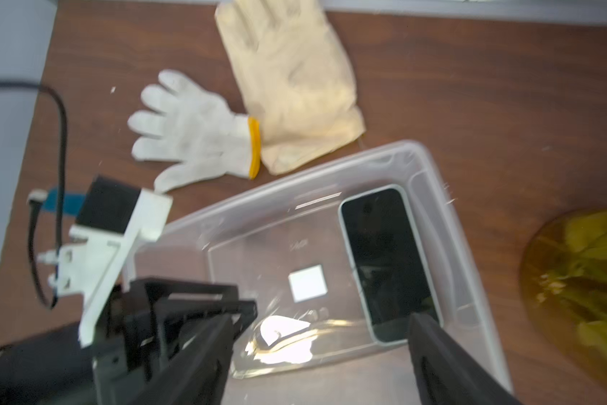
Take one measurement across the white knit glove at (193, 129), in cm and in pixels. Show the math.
Physical size ≈ 15.1 cm
Endpoints: (184, 74), (202, 180)
Apparent size = √((202 - 184)² + (180 - 74)²) = 108 px
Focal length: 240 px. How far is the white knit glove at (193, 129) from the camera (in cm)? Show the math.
Distance from the camera = focal length × physical size / apparent size = 240 × 15.1 / 108 = 33.6 cm
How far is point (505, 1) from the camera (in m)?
0.27
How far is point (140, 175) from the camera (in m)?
0.35
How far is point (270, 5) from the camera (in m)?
0.33
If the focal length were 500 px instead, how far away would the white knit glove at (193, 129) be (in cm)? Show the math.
Distance from the camera = focal length × physical size / apparent size = 500 × 15.1 / 108 = 69.9 cm
